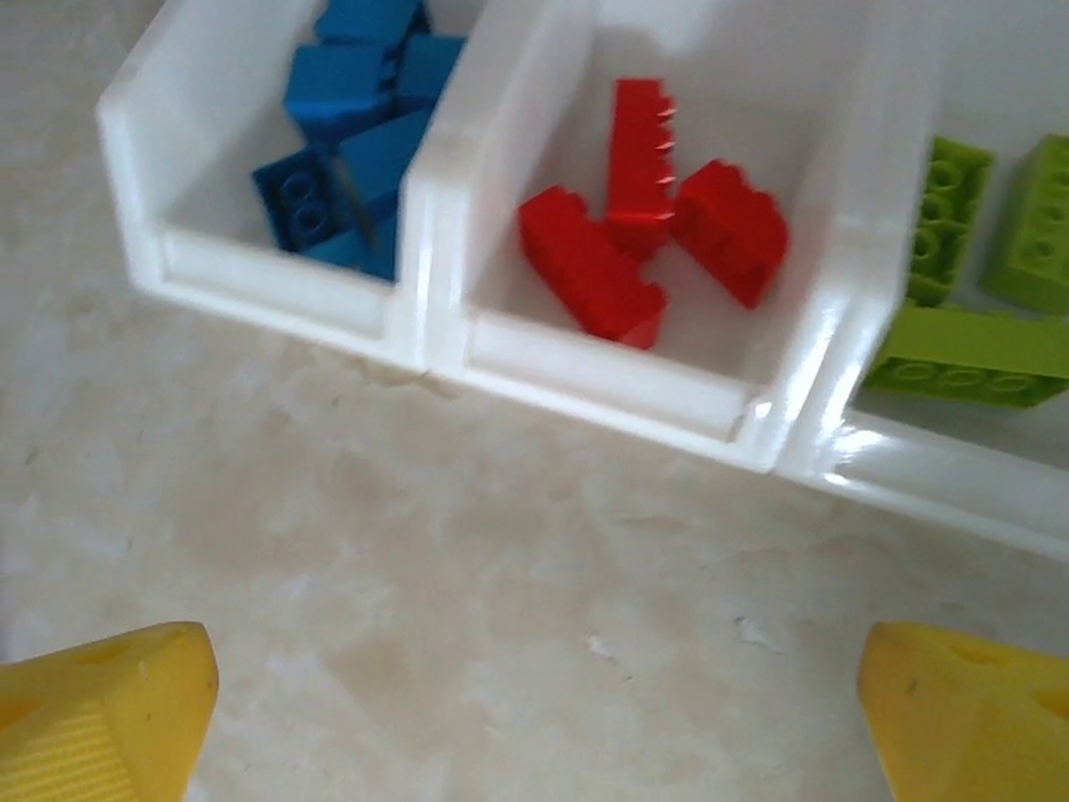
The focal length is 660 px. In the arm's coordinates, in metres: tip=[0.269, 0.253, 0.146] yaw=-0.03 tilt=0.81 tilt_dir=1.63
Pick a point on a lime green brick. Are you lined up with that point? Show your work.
Lime green brick: at (959, 167)
Spot straight below the gripper: (571, 652)
Offset right in the picture ≈ 0.153 m
Offset up in the picture ≈ 0.173 m
Picture right, in the arm's axes = (cos(yaw), sin(yaw)) = (cos(-0.03), sin(-0.03)) = (1.000, -0.030)
Picture up, in the arm's axes = (-sin(yaw), cos(yaw)) = (0.030, 1.000)
Move = offset right × picture right + offset up × picture up = 0.153 × (1.000, -0.030) + 0.173 × (0.030, 1.000) = (0.158, 0.168) m
Goal = tip + move = (0.269, 0.253) + (0.158, 0.168) = (0.427, 0.421) m
Length of the move = √(0.158² + 0.168²) = 0.231 m
Lined up (within 0.02 m)? 0.231 ≥ 0.02, so no
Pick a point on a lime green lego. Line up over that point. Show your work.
Lime green lego: at (1026, 274)
Spot straight below the gripper: (571, 652)
Offset right in the picture ≈ 0.168 m
Offset up in the picture ≈ 0.127 m
Picture right, in the arm's axes = (cos(yaw), sin(yaw)) = (cos(-0.03), sin(-0.03)) = (1.000, -0.030)
Picture up, in the arm's axes = (-sin(yaw), cos(yaw)) = (0.030, 1.000)
Move = offset right × picture right + offset up × picture up = 0.168 × (1.000, -0.030) + 0.127 × (0.030, 1.000) = (0.172, 0.122) m
Goal = tip + move = (0.269, 0.253) + (0.172, 0.122) = (0.441, 0.375) m
Length of the move = √(0.172² + 0.122²) = 0.211 m
Already lined up (within 0.02 m)? 0.211 ≥ 0.02, so no
